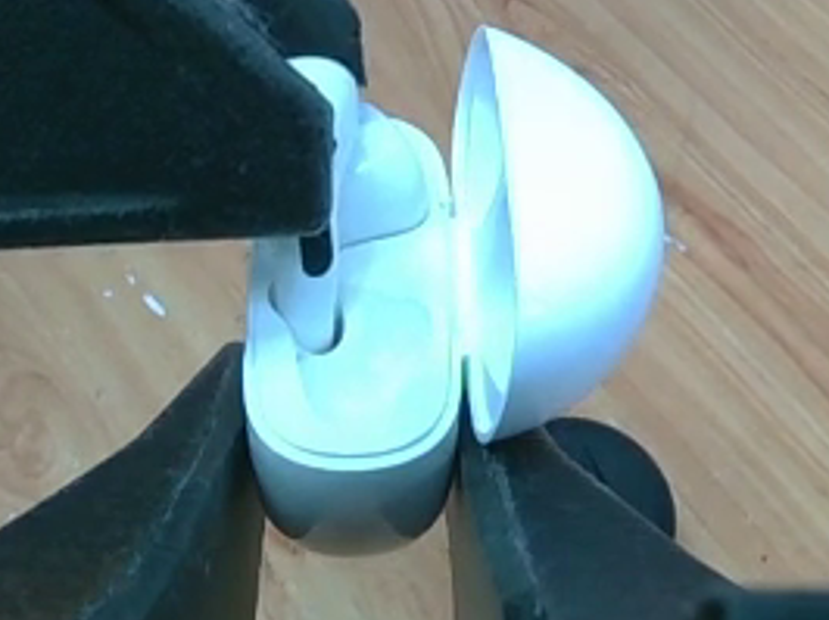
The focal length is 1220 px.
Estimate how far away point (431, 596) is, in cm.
28.9
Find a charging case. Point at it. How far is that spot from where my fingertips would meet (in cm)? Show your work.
Where the fingertips would meet: pixel (359, 379), depth ≈ 14.9 cm
Charging case: pixel (500, 272), depth ≈ 11.0 cm
Ahead = object depth - fingertip depth = 11.0 - 14.9 = -3.9 cm
Right of the fingertips ≈ 1.4 cm
Down from the fingertips ≈ -1.5 cm
Distance = √(ahead² + right² + down²) = √((-3.9)² + 1.4² + (-1.5)²) = 4.4 cm
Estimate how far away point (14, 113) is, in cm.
9.7
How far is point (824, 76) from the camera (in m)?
0.412
